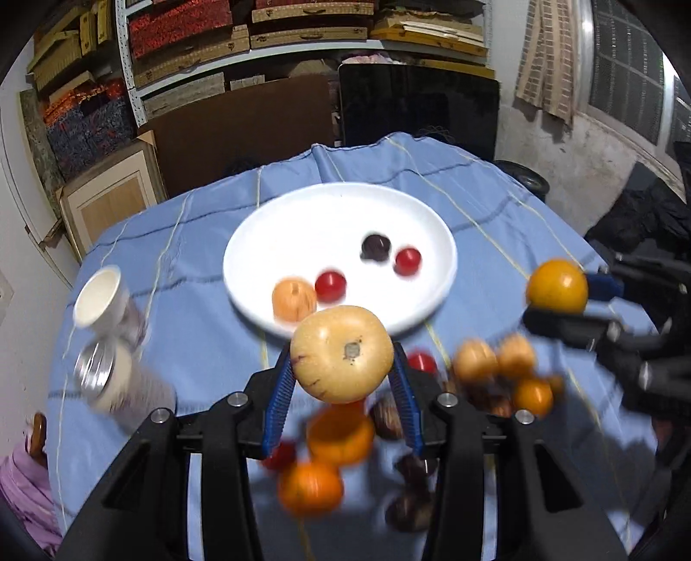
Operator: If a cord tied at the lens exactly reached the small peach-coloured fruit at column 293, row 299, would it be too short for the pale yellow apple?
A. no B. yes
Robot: A
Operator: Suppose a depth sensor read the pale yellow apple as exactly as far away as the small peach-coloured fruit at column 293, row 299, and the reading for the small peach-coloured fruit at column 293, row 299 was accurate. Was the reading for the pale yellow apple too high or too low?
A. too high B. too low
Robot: A
